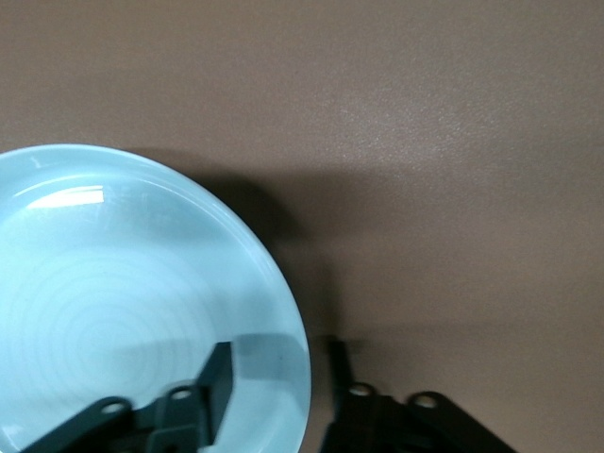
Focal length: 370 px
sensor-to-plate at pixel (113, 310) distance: 6.5 inches
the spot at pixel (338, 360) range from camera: 5.6 inches
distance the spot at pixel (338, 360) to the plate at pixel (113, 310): 4.1 inches
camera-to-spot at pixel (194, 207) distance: 6.0 inches
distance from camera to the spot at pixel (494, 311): 6.1 inches
